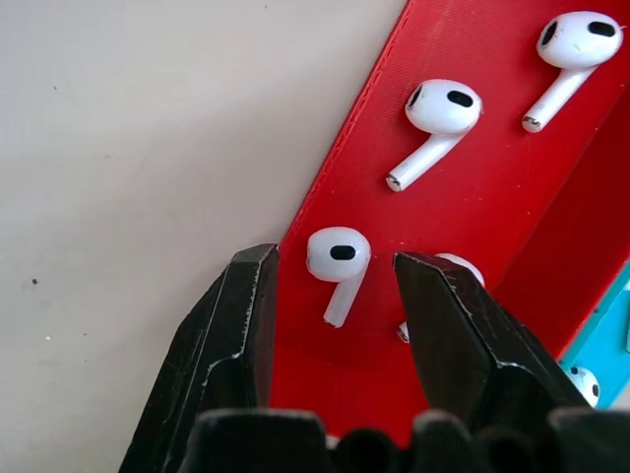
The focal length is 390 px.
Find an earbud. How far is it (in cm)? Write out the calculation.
Location: (581, 39)
Edges: (537, 43), (581, 85)
Apparent span = √((581 − 537)² + (85 − 43)²) = 61 px
Physical span ≈ 1.7 cm
Distance = focal length × physical span / apparent span = 390 × 1.7 / 61 = 10.9 cm
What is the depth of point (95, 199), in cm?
10.2
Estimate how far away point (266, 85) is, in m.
0.10
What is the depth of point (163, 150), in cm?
10.2
